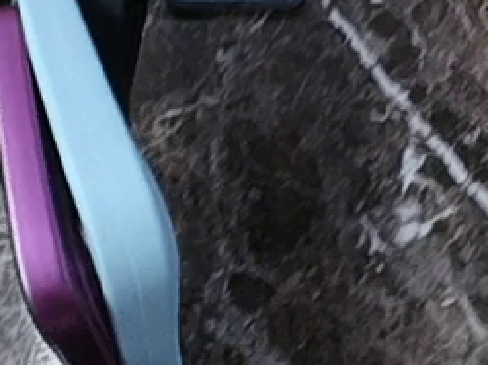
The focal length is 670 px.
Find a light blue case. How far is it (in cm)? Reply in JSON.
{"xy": [122, 209], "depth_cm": 9.8}
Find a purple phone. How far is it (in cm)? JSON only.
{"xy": [53, 258], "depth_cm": 9.3}
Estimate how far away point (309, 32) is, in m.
0.313
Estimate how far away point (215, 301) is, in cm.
23.7
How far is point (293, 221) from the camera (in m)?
0.255
